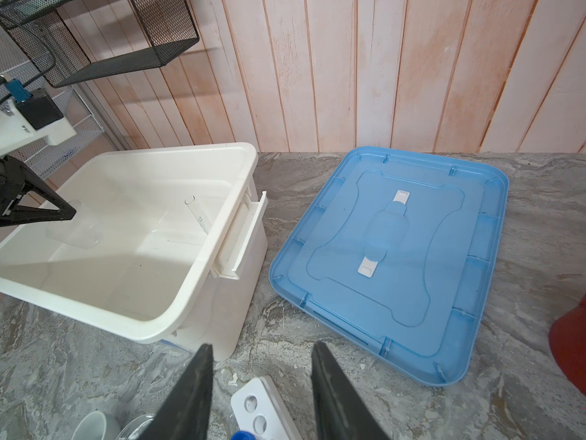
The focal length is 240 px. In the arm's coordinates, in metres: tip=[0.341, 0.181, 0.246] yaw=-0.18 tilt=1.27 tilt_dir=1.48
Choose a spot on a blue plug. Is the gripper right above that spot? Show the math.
Blue plug: pixel (16, 91)
Where the gripper would land: (322, 432)
Offset right in the image ~ -0.228 m
Offset up in the image ~ 0.227 m
Image right, in the arm's axes = (cos(yaw), sin(yaw)) = (cos(-0.18), sin(-0.18)) = (0.984, -0.179)
Image up, in the arm's axes = (-sin(yaw), cos(yaw)) = (0.179, 0.984)
Move = offset right * image right + offset up * image up = -0.228 * (0.984, -0.179) + 0.227 * (0.179, 0.984) = (-0.184, 0.264) m
New position = tip + move = (0.341, 0.181) + (-0.184, 0.264) = (0.157, 0.445) m
Length of the move = sqrt((-0.184)**2 + 0.264**2) = 0.322 m
Lined up (within 0.02 m)? 0.322 >= 0.02, so no
